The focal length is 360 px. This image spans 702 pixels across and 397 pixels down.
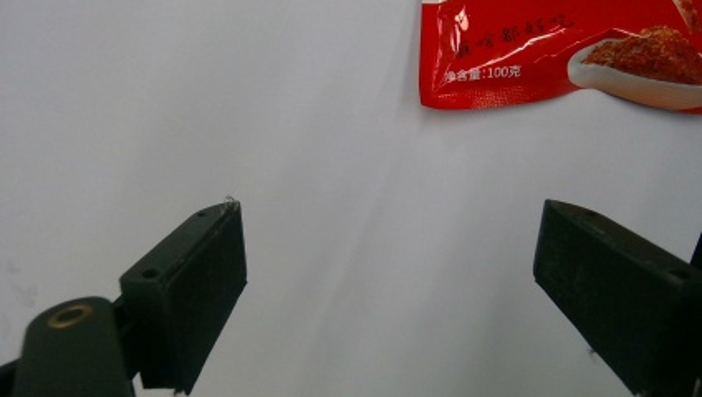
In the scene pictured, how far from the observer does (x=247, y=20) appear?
22.4cm

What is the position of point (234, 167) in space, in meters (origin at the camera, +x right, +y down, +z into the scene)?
(-0.069, -0.018, 0.211)

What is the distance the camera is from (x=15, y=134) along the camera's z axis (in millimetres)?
236

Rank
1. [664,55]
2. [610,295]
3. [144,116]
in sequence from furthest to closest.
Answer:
[144,116] → [664,55] → [610,295]

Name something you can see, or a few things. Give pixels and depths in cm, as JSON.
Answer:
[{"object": "red packet", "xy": [565, 50], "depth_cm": 17.4}]

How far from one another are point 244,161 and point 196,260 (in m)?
0.146

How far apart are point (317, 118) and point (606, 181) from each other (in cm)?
15.7

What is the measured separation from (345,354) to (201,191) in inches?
4.89

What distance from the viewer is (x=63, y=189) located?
0.740 feet

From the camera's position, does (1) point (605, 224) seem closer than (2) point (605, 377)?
Yes

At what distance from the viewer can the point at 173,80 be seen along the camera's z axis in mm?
225

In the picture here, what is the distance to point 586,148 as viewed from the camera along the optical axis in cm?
18.5

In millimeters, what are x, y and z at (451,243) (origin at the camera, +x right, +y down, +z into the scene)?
(52, 24, 188)

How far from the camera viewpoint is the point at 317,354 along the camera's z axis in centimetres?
19.0

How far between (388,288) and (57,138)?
23.2cm

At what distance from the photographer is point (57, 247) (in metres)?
0.221

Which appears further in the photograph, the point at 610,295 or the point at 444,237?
the point at 444,237

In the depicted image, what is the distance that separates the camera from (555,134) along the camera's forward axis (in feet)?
0.619
